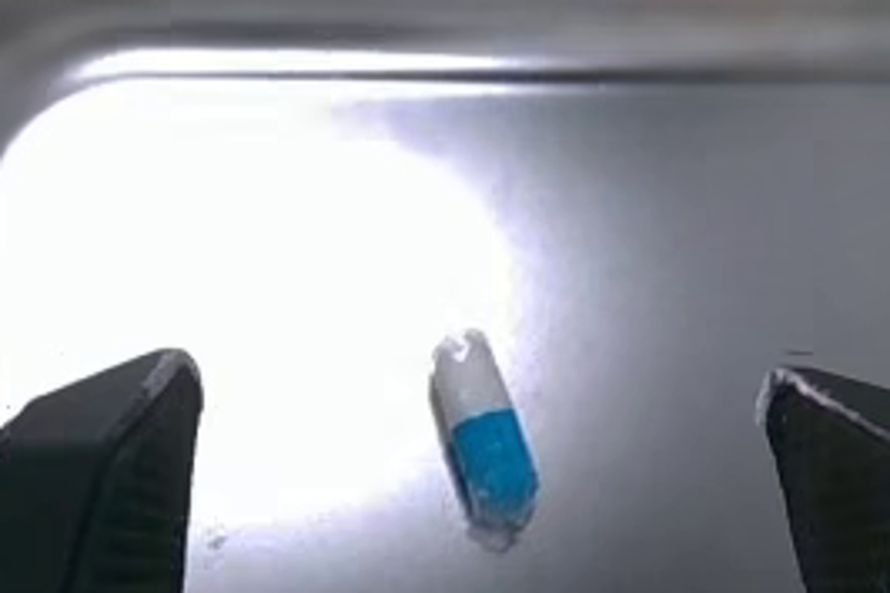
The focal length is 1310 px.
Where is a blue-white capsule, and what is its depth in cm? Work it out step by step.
Location: (486, 437)
Opposite edges: (454, 338), (514, 533)
Apparent size = √((514 − 454)² + (533 − 338)²) = 204 px
Physical size ≈ 2.4 cm
Distance from the camera = focal length × physical size ÷ apparent size = 1310 × 2.4 ÷ 204 = 15.4 cm
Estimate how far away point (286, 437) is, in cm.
15.2
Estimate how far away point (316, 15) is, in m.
0.171
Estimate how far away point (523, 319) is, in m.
0.162
